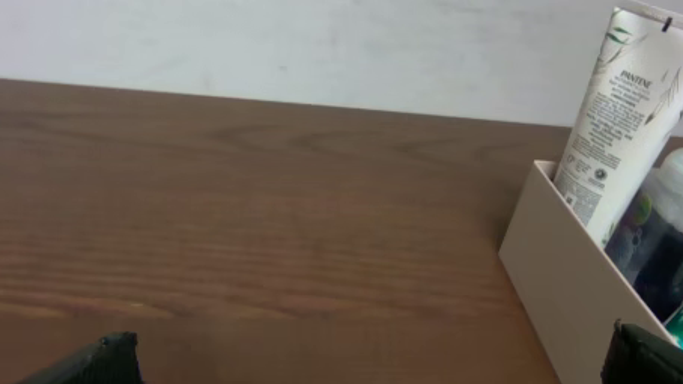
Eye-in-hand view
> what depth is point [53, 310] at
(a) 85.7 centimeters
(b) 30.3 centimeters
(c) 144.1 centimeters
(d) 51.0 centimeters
b
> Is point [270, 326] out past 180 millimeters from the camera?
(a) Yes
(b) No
a
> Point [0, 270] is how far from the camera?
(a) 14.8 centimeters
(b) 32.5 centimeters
b
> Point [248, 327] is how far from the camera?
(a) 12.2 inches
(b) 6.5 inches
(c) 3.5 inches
a
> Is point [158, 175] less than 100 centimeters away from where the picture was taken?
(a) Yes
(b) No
a
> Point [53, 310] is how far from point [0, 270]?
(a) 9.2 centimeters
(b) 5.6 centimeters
b
